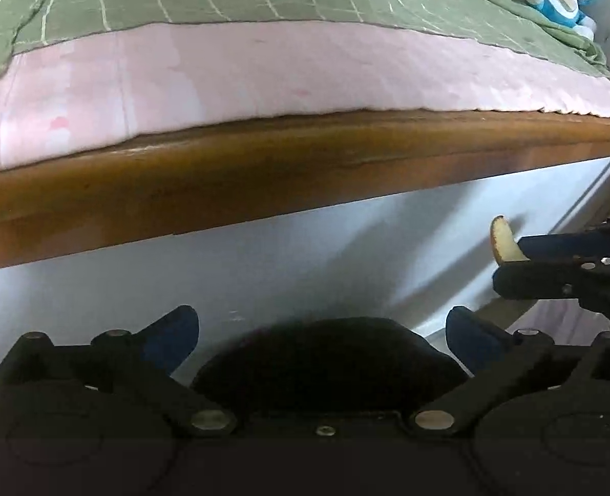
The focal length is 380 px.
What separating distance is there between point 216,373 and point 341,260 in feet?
0.493

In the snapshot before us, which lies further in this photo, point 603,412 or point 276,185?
point 276,185

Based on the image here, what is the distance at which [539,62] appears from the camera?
295 millimetres

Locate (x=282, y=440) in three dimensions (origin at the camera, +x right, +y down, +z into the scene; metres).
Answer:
(-0.004, 0.031, 0.056)

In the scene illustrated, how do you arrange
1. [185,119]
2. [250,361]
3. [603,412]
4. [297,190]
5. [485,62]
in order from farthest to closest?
[250,361]
[485,62]
[297,190]
[185,119]
[603,412]

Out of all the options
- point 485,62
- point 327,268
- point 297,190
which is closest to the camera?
point 297,190

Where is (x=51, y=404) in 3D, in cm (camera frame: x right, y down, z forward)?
(-4.7, 3.0, 5.6)

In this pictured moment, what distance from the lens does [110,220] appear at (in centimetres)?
13.2

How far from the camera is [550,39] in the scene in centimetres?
44.4

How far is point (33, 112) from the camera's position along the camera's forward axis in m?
0.099

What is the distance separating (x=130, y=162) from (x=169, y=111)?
21 millimetres

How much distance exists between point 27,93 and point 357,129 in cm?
12.9

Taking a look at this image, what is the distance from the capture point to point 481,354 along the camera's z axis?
107 millimetres

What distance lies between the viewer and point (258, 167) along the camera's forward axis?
0.457ft

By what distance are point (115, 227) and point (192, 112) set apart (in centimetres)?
5.5

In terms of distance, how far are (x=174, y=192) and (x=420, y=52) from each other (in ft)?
0.545

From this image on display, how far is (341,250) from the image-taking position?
289mm

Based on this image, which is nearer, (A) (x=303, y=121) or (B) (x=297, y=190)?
(A) (x=303, y=121)

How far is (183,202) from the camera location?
0.144 m

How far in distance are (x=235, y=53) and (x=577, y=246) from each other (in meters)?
0.206

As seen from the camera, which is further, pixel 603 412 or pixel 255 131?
pixel 255 131

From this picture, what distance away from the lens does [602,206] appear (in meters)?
0.680

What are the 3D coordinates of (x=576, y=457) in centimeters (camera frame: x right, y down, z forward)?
(4.3, 3.5, 4.4)
